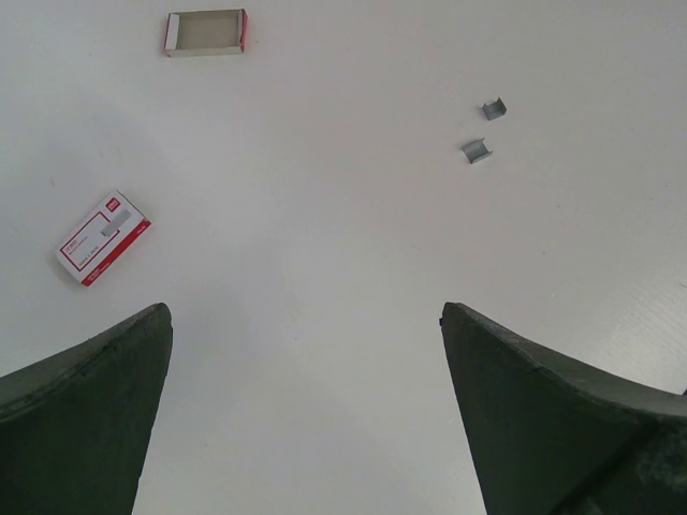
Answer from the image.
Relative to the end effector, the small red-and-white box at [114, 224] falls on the left.
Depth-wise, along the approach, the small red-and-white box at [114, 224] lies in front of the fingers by 17 cm.
